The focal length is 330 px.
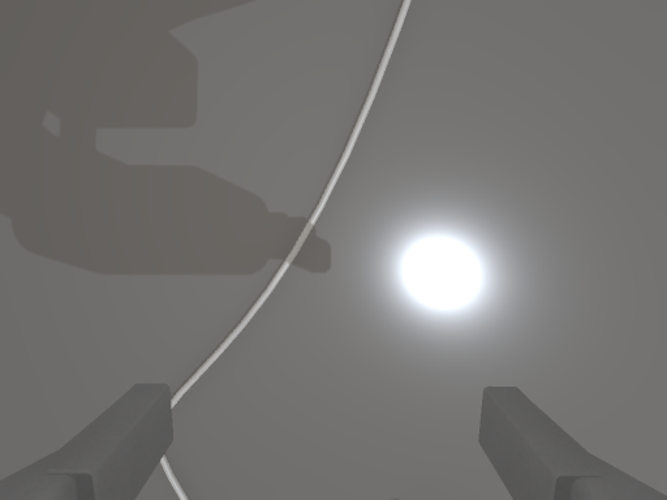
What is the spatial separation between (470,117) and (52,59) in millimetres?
241

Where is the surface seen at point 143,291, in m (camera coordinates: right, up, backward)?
(-0.118, -0.025, -0.202)

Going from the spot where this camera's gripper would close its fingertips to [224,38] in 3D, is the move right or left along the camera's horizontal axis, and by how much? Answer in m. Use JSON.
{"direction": "left", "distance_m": 0.060}

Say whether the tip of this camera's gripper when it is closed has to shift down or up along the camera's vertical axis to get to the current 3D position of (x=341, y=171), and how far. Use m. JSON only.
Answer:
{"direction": "up", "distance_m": 0.093}

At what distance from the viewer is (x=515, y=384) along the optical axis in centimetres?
21.9

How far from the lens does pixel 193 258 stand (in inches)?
7.88

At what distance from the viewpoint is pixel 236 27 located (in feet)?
0.600

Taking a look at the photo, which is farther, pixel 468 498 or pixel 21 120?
pixel 468 498

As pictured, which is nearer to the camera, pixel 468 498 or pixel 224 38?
pixel 224 38

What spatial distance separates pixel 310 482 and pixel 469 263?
0.602 feet

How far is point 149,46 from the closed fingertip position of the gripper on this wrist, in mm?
211

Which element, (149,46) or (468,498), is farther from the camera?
(468,498)

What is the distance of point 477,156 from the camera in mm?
197

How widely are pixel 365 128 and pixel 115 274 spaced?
0.577 feet

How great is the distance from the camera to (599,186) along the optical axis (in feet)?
0.662

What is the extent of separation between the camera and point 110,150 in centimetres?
19.0

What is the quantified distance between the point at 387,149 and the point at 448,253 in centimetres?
7.5

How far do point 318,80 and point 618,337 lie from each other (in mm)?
254

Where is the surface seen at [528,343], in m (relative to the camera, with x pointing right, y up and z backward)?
(0.128, -0.061, -0.215)

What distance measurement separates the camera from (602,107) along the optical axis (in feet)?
0.640

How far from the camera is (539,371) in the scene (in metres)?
0.218

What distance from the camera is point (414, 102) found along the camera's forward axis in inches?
7.53

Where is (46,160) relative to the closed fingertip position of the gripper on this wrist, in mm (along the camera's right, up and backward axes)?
(-165, 98, -99)

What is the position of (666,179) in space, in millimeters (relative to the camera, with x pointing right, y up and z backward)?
(207, 44, -202)

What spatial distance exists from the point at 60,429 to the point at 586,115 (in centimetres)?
38.6
